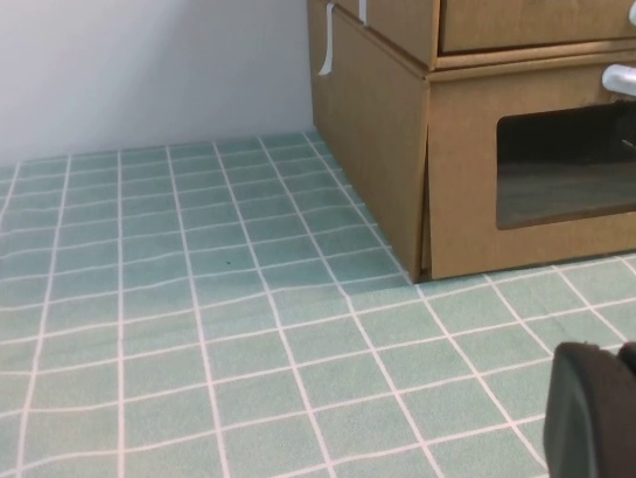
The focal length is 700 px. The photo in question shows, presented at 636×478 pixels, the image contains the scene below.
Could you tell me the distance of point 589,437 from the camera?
0.085m

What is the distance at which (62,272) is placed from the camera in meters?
0.487

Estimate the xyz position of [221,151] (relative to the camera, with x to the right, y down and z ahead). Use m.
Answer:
(-0.091, -0.083, 0.669)

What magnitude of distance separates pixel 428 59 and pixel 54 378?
0.268 metres

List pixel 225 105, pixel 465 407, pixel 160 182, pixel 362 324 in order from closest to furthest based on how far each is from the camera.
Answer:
pixel 465 407
pixel 362 324
pixel 160 182
pixel 225 105

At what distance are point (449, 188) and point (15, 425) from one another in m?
0.268

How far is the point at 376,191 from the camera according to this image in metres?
0.514

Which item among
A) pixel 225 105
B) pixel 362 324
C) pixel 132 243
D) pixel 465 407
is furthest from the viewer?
pixel 225 105

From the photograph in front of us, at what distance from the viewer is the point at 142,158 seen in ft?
2.163

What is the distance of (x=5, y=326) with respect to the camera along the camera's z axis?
1.429ft

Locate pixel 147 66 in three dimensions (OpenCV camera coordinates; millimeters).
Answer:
(-153, -156, 646)

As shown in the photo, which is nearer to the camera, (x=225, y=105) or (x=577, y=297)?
(x=577, y=297)

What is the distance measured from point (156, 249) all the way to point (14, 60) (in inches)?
9.46

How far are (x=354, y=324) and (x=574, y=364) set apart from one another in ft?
1.050

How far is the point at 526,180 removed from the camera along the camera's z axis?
17.26 inches

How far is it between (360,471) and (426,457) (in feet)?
0.105

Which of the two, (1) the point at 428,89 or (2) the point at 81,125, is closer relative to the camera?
(1) the point at 428,89

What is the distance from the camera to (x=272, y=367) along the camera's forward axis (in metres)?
0.391

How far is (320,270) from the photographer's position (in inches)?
18.75

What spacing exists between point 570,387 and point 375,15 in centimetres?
40.2

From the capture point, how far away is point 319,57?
634 millimetres

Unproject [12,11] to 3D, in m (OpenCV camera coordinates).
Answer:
(-0.254, -0.189, 0.600)
